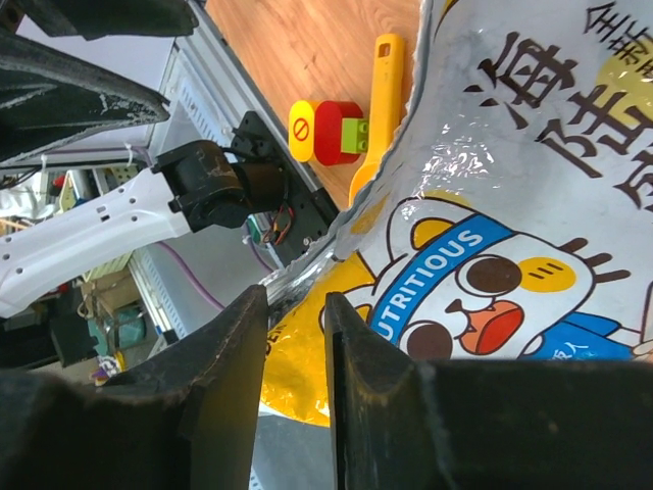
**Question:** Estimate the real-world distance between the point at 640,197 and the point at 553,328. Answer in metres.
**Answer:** 0.081 m.

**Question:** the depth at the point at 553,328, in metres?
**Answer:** 0.202 m.

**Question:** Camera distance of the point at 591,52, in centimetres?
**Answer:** 12.1 cm.

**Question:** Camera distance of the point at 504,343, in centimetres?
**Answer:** 21.1 cm.

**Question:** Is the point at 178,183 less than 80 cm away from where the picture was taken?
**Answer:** Yep.

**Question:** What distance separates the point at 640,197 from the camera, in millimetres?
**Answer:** 141 mm.

